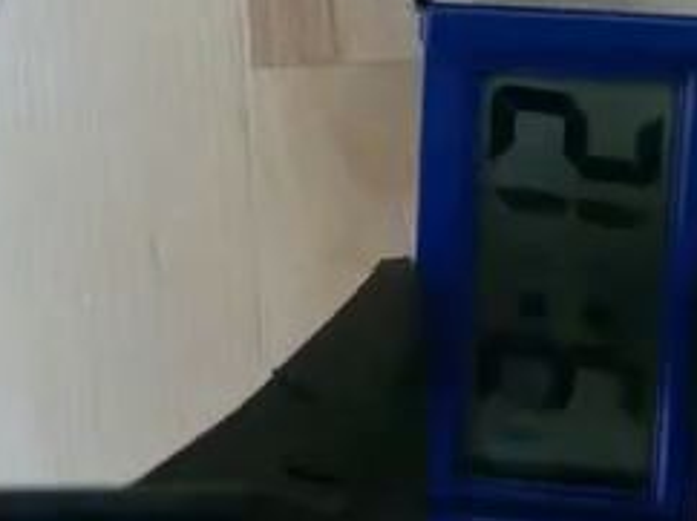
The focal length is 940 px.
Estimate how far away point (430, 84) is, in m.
0.095
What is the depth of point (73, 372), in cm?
12.2
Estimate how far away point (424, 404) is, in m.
0.082
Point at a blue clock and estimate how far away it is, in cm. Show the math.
Location: (577, 102)
Endpoints: (422, 277), (695, 294)
Size in pixels = √((695 − 422)² + (294 − 277)²) = 274 px
Physical size ≈ 2.8 cm
Depth = focal length × physical size / size in pixels = 940 × 2.8 / 274 = 9.6 cm
